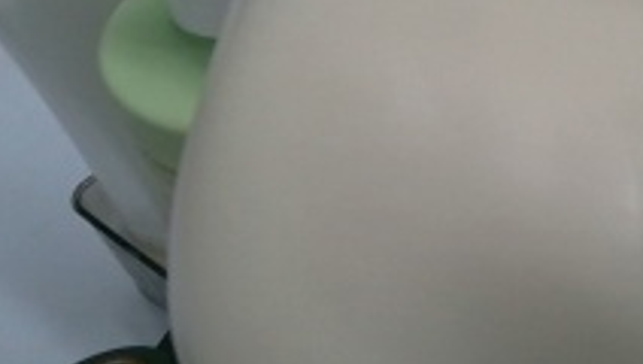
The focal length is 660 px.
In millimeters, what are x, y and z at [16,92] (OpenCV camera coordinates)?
(-193, -57, 466)

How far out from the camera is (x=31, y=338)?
1.143 feet

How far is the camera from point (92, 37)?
0.212 meters

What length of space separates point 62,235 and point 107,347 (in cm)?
7.6

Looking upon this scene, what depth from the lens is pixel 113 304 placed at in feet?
1.159

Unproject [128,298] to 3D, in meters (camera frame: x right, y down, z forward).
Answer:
(-0.096, 0.060, 0.354)

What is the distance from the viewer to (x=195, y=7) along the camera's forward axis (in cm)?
16.4

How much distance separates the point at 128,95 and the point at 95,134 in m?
0.077

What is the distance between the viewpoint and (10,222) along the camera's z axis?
0.397 metres

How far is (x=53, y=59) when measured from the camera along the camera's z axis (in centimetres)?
21.4

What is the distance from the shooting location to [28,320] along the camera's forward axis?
35.5 centimetres

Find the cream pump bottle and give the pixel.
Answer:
(580, 241)

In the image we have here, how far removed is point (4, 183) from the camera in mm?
416
